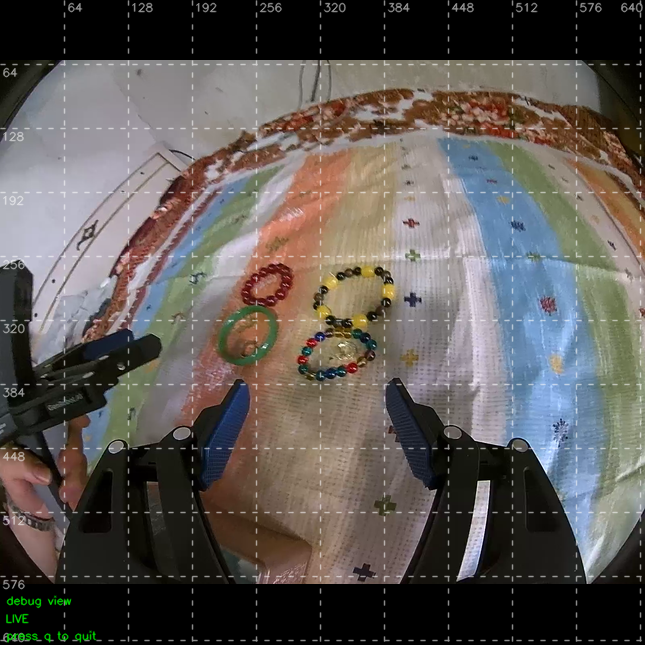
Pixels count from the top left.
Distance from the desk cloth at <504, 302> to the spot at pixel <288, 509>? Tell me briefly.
I get 254 mm.

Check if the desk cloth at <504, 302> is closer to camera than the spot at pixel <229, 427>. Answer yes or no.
No

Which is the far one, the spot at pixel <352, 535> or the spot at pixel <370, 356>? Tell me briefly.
The spot at pixel <370, 356> sits farther back.

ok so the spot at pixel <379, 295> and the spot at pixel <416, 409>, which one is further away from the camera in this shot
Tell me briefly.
The spot at pixel <379, 295> is the farther one.

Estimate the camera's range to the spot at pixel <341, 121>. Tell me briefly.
Around 582 mm.

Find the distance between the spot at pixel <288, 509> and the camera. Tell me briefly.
Depth: 153 mm.

